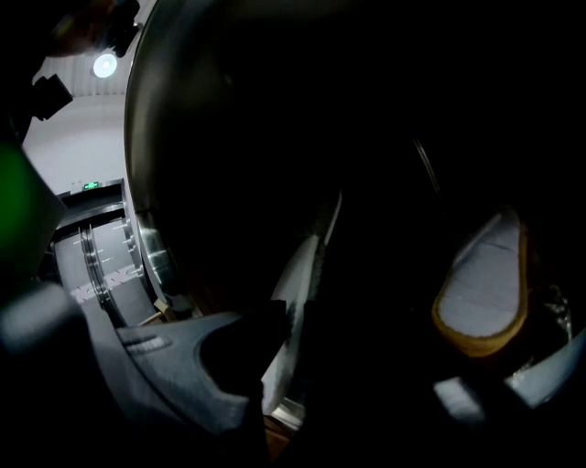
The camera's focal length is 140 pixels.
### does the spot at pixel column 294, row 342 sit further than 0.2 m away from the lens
no

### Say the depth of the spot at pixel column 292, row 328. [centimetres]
9.7 cm

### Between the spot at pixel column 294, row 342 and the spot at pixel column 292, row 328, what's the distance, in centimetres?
1.2 cm

